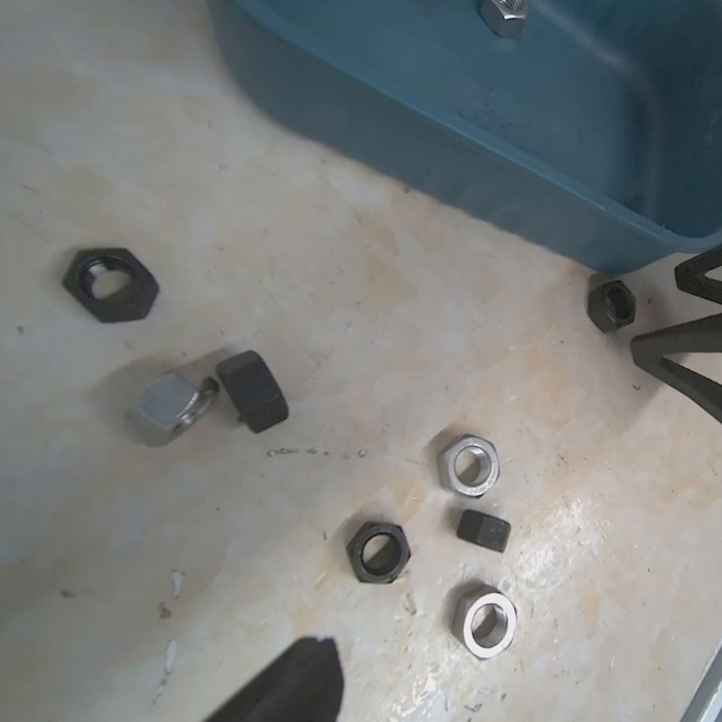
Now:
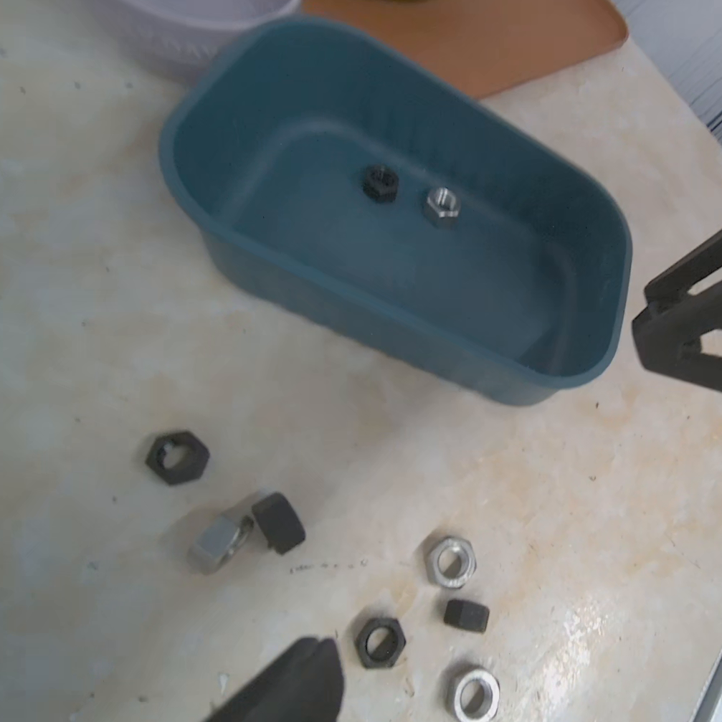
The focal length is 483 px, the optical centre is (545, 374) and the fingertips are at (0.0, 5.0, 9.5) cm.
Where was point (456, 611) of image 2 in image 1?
[474, 526]
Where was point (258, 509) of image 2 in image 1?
[225, 370]
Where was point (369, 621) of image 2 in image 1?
[366, 525]
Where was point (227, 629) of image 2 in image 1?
[182, 517]
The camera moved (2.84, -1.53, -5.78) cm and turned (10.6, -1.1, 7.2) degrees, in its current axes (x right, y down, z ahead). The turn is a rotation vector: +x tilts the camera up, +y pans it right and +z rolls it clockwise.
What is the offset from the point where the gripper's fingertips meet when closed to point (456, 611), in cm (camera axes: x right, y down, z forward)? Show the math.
Match in image 1: (474, 526)
Lens distortion: small
Corrected for the turn = (474, 526) rotated by (-10.6, 1.1, -7.2) degrees = (505, 639)
Parallax in x = 505 − 456 = 49 px
Pixels from centre = 505 − 545 = -40 px
Depth = (focal length × move right − pixels from centre × move ahead) ÷ parallax = (483 × 2.84 − (-40) × (-5.78)) ÷ 49 = (1371.72 − 231.2) ÷ 49 = 1140.52 ÷ 49 = 23.3 cm
Right of the camera ≈ -4.3 cm
Down from the camera ≈ 10.7 cm
From the fingertips = (right, down, depth) − fingertips = (-4.3, 10.7, 23.3) − (0.0, 5.0, 9.5) = (-4.3, 5.7, 13.8) cm
Between the fingers? no
